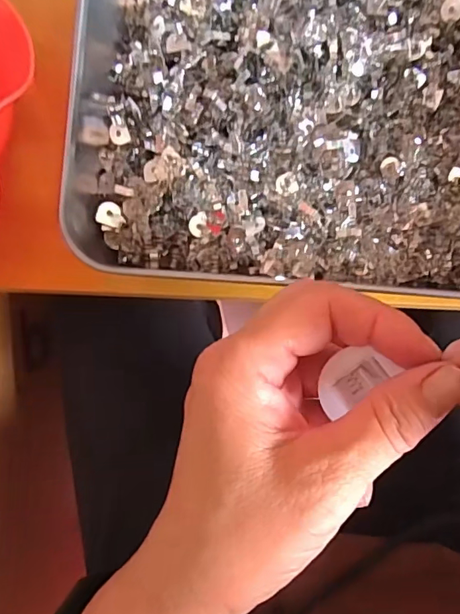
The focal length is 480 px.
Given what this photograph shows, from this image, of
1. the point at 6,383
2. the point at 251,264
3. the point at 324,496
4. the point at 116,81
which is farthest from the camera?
the point at 6,383

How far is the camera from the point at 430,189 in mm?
262

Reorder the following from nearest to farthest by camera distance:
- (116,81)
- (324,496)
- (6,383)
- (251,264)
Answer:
1. (324,496)
2. (251,264)
3. (116,81)
4. (6,383)

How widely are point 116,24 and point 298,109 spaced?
11.1cm

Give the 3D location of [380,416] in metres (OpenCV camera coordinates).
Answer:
(0.044, 0.032, 0.134)

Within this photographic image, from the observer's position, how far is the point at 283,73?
10.72 inches

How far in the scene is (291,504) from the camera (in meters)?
0.127

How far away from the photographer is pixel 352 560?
25.8cm

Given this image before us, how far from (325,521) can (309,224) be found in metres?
0.177

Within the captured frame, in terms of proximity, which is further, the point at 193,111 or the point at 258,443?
the point at 193,111

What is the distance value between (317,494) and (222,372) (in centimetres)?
4.5

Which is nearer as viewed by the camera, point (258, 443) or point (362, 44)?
point (258, 443)

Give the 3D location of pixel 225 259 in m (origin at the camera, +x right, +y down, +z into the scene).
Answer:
(0.000, -0.024, 0.266)

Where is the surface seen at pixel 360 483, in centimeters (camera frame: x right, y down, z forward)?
(3.8, 5.1, 12.9)

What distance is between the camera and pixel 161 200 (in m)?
0.279

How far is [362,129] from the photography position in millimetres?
269

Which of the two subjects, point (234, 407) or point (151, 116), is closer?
point (234, 407)

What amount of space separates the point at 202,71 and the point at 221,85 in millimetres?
12

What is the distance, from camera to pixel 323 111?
0.903 ft

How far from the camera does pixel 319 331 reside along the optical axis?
0.150m

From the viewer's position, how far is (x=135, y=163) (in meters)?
0.288

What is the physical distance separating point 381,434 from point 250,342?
0.157 feet

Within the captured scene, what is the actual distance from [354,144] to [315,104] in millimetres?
30
